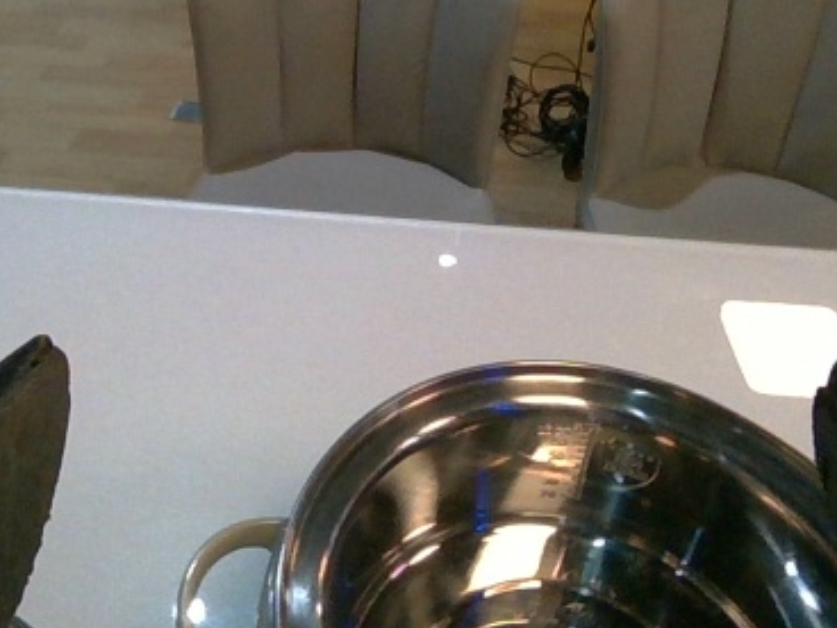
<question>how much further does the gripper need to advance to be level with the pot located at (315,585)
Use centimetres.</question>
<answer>13.7 centimetres more.</answer>
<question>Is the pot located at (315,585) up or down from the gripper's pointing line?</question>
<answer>It's down in the gripper's frame.</answer>
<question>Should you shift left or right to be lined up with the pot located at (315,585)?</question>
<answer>Left for the pot located at (315,585).</answer>
